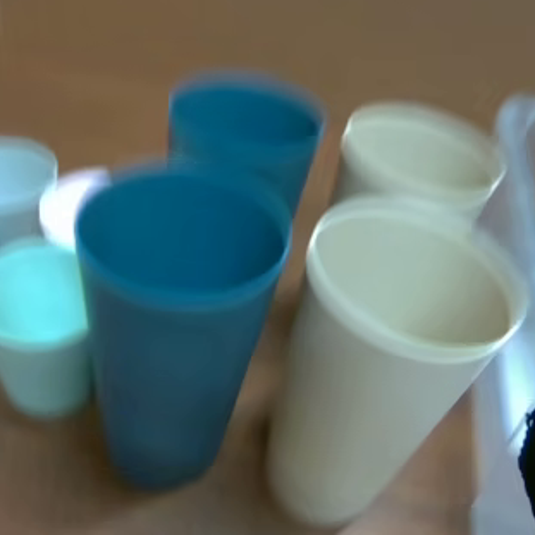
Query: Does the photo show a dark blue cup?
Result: Yes
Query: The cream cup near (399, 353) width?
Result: 7.6 cm
